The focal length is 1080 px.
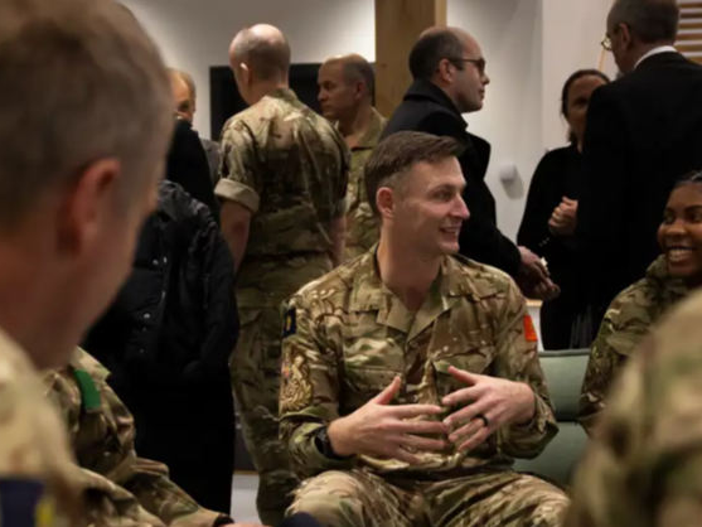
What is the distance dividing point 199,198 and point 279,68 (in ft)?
3.02

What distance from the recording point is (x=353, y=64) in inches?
167

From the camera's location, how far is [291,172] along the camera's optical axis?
360 cm

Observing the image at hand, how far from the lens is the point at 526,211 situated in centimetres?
400

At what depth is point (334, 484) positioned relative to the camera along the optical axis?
6.95 feet

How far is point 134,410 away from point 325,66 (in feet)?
6.99

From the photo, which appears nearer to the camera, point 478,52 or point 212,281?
point 212,281

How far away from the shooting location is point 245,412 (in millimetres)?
3570

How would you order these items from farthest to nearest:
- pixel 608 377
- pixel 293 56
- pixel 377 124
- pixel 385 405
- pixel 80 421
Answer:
pixel 293 56, pixel 377 124, pixel 608 377, pixel 385 405, pixel 80 421

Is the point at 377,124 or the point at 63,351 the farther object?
the point at 377,124

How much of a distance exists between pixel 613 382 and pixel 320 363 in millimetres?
710

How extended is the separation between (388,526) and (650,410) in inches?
69.6

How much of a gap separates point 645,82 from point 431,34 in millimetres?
861

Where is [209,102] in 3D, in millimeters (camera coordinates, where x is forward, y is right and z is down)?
(8623, -1123, -1280)

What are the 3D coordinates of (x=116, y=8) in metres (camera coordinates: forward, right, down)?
(0.89, -0.19, -0.21)

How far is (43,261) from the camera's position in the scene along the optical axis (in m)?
0.77

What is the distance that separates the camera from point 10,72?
0.75 m

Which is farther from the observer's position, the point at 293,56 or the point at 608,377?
the point at 293,56

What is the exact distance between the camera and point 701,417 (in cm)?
45

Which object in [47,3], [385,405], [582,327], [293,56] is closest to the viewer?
[47,3]

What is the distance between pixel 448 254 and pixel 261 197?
1259mm

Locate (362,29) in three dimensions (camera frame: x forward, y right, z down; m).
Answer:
(8.37, 0.09, -1.82)

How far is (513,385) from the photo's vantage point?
2.22 meters
